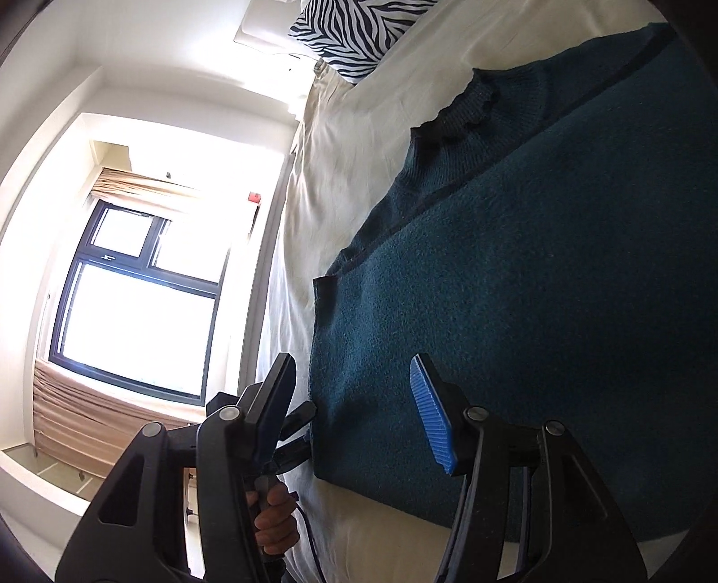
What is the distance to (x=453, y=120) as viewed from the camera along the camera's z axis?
0.655 ft

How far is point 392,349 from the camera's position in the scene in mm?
219

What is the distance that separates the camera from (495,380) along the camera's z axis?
0.443 ft

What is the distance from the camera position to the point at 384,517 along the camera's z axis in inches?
6.95

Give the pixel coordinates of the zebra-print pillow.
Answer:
(354, 32)

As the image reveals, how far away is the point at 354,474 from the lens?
22.2 cm

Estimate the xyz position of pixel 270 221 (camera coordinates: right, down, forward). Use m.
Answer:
(-0.517, -0.425, 1.655)

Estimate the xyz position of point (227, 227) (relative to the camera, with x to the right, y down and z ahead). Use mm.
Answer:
(-1256, -624, 2533)

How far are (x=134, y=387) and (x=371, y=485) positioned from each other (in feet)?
8.438

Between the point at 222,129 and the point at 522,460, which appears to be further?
the point at 222,129

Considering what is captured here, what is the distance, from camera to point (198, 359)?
2.189 m

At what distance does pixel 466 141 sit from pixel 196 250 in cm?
277.7

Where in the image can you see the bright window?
(138,295)

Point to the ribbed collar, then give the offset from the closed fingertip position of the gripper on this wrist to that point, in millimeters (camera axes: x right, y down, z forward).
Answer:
(466, 112), offset (96, -187, 57)

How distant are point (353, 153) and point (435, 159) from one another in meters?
0.245

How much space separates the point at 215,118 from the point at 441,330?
2.405m

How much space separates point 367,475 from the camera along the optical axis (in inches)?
8.12

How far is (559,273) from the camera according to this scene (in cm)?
11.3

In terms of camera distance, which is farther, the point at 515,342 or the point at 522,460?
the point at 515,342

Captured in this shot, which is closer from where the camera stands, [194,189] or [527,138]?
[527,138]
